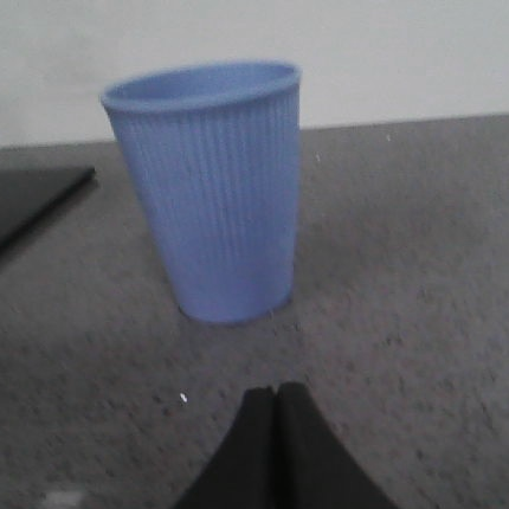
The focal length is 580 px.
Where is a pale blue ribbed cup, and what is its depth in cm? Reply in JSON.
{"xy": [207, 133], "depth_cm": 21.0}
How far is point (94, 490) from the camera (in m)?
0.19
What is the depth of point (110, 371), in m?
0.25
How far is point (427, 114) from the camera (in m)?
0.54
